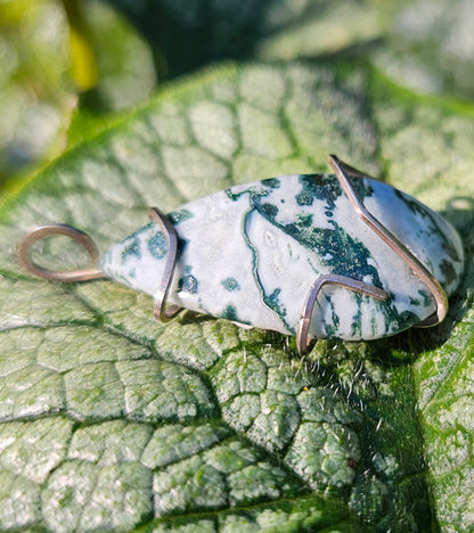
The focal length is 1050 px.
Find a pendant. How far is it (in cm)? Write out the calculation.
Location: (288, 259)
Edges: (18, 252), (463, 259)
Size in pixels = √((463 − 18)² + (259 − 252)²) = 445 px
Physical size ≈ 4.4 cm
Depth = focal length × physical size ÷ size in pixels = 1050 × 4.4 ÷ 445 = 10.4 cm
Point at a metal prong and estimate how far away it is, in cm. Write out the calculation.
Location: (391, 242)
Edges: (329, 155), (446, 314)
Size in pixels = √((446 − 329)² + (314 − 155)²) = 197 px
Physical size ≈ 2.0 cm
Depth = focal length × physical size ÷ size in pixels = 1050 × 2.0 ÷ 197 = 10.7 cm
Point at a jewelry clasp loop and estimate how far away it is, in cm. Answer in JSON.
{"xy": [59, 273], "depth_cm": 11.7}
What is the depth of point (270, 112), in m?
0.136
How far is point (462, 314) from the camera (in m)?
0.110
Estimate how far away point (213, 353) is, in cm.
10.6
